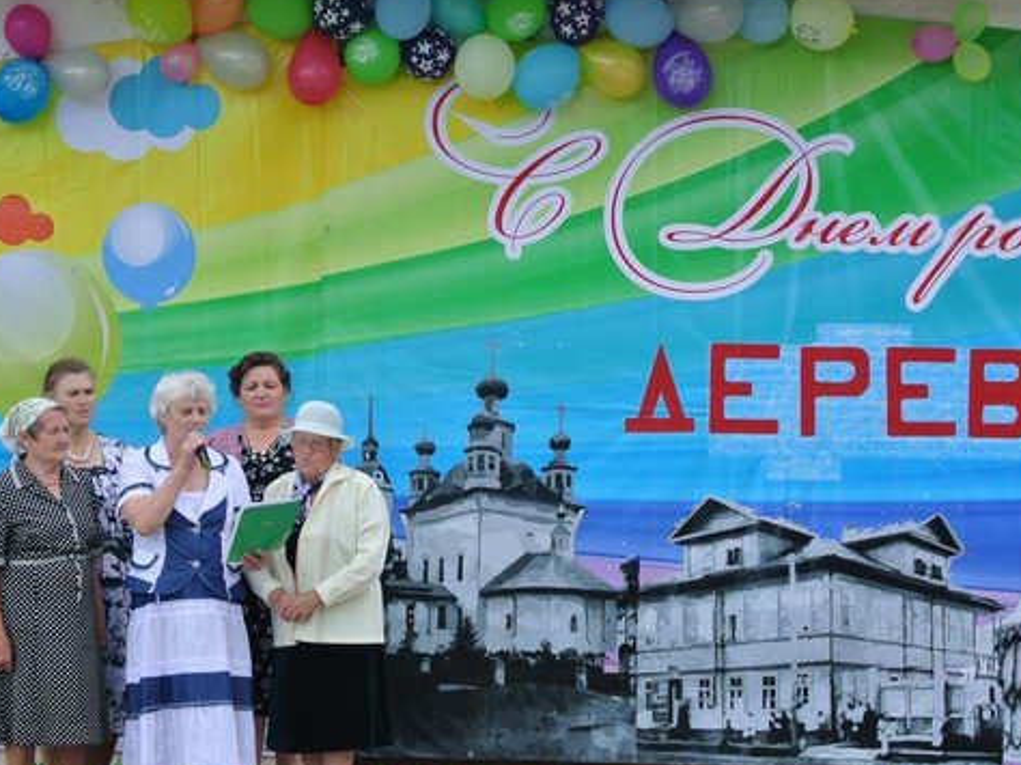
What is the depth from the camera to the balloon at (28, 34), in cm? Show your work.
Edge pixels: (27, 2), (27, 59)
Physical span across the line of sight ≈ 25.1 cm
Span in the image = 59 - 2 = 57 px
Focal length ≈ 1940 px
Depth = focal length · physical span / span in the image = 1940 · 25.1 / 57 = 854.3 cm
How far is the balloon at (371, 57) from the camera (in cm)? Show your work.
Edge pixels: (342, 57), (400, 57)
Physical span across the line of sight ≈ 25.9 cm
Span in the image = 400 - 342 = 58 px
Depth = focal length · physical span / span in the image = 1940 · 25.9 / 58 = 866.3 cm
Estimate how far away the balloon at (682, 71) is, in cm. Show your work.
Edge pixels: (679, 33), (679, 109)
Physical span across the line of sight ≈ 34.1 cm
Span in the image = 109 - 33 = 76 px
Depth = focal length · physical span / span in the image = 1940 · 34.1 / 76 = 870.4 cm
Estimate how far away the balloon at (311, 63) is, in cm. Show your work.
Edge pixels: (315, 29), (315, 107)
Physical span across the line of sight ≈ 34.9 cm
Span in the image = 107 - 29 = 78 px
Depth = focal length · physical span / span in the image = 1940 · 34.9 / 78 = 868.0 cm
